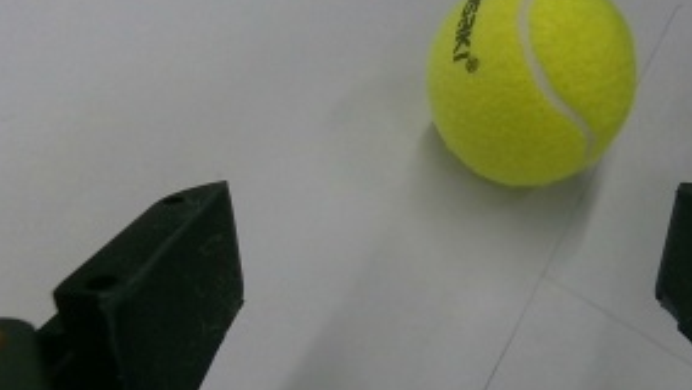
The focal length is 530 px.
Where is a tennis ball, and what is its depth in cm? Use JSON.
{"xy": [532, 49], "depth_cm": 14.3}
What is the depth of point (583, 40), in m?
0.144
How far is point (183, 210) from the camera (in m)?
0.087
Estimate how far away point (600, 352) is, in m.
0.170
